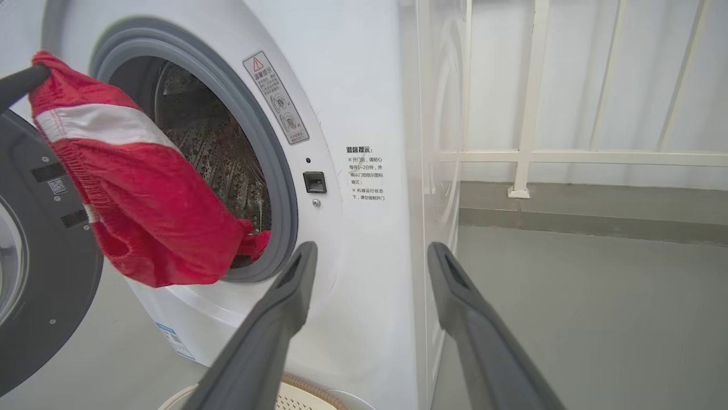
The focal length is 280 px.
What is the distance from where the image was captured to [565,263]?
74.5 centimetres

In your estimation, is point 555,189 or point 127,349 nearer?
point 127,349

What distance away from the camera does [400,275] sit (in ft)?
0.86

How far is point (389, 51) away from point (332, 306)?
265 millimetres

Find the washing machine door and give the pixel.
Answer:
(45, 273)

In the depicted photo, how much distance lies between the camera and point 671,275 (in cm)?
65.0

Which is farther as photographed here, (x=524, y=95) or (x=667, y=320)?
(x=524, y=95)

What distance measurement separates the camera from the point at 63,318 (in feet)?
1.32

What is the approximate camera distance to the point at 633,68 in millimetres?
784

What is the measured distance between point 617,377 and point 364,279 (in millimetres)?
547

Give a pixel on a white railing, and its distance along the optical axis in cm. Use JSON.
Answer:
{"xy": [528, 153], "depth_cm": 91.2}

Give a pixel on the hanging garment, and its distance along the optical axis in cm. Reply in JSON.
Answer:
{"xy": [141, 217], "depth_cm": 25.9}

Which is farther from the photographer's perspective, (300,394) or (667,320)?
(667,320)

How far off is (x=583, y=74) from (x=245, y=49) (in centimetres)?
102.9

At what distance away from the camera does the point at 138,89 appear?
1.215 feet

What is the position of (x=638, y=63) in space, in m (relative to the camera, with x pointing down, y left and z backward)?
(-0.417, -0.819, -0.774)

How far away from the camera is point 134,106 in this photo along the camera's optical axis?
0.24 meters

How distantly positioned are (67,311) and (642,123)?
1457mm

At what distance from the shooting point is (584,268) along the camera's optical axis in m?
0.72

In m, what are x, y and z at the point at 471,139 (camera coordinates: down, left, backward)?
(-0.235, -0.398, -1.003)
